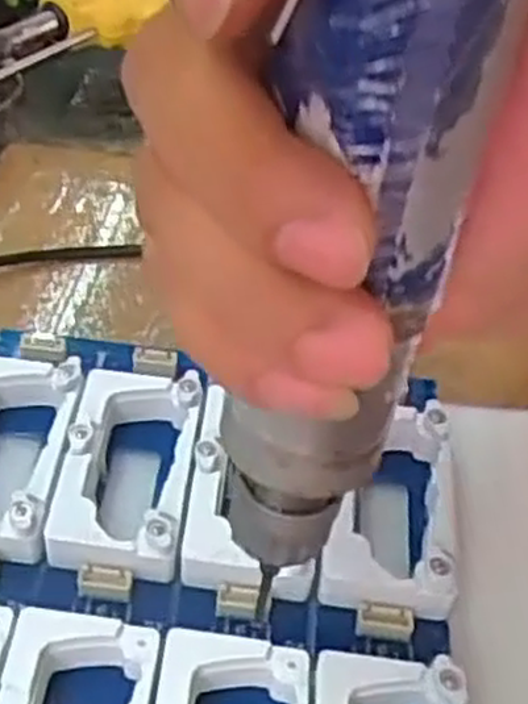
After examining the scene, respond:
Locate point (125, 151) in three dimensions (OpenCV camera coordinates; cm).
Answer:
(-6.7, -9.7, 46.2)

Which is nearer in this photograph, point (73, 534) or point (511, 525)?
point (73, 534)

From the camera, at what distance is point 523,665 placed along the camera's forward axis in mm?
312

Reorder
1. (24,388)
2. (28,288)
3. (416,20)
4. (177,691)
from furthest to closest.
(28,288)
(24,388)
(177,691)
(416,20)

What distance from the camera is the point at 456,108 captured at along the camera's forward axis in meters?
0.152

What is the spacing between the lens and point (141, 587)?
0.959 feet

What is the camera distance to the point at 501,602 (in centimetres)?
32.1

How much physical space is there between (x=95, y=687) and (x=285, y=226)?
16.9cm

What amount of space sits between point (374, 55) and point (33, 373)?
210 mm

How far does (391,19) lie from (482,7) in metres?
0.013

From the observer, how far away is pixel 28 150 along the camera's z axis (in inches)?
18.11

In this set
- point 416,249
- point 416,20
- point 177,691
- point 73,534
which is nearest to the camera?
point 416,20

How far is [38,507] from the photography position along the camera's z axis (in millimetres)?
289

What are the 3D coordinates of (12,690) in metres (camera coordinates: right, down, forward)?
(-0.066, 0.089, 0.251)

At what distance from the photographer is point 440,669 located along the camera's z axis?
264mm

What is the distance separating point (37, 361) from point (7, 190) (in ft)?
0.463

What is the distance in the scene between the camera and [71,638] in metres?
0.262

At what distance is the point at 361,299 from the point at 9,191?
31.5 cm

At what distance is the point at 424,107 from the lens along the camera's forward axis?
0.494 ft

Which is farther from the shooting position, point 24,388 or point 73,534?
point 24,388

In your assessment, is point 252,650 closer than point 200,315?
No

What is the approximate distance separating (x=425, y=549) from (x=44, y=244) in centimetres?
21.4

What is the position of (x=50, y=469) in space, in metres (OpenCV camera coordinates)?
(-0.067, 0.036, 0.298)
